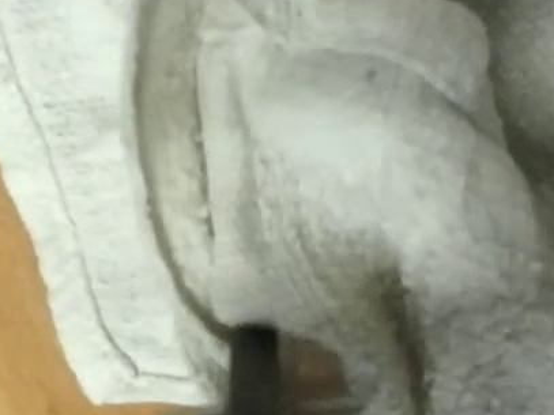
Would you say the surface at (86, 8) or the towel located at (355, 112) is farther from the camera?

The surface at (86, 8).

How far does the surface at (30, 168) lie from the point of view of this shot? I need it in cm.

22.4 cm.

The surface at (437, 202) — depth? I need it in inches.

6.0 in.

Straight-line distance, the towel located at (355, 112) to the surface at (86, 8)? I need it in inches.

2.9 in.

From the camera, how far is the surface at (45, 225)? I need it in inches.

9.0 in.

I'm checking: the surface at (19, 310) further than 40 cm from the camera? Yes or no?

No.

